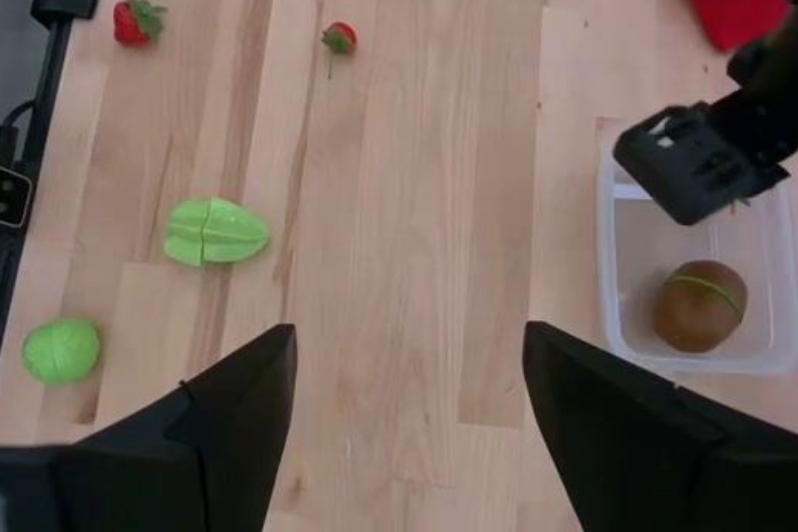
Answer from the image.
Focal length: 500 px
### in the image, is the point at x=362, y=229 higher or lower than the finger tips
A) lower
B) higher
B

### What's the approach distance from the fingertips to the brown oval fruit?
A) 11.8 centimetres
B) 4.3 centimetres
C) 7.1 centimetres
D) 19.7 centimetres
D

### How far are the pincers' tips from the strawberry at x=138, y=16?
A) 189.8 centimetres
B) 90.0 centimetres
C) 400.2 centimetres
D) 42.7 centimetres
D

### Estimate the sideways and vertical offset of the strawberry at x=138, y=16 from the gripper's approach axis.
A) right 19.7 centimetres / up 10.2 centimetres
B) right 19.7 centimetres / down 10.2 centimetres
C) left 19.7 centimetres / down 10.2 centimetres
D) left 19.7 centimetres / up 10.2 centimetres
D

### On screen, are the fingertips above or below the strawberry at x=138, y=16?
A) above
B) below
B

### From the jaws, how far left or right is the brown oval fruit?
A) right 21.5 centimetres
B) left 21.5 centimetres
A

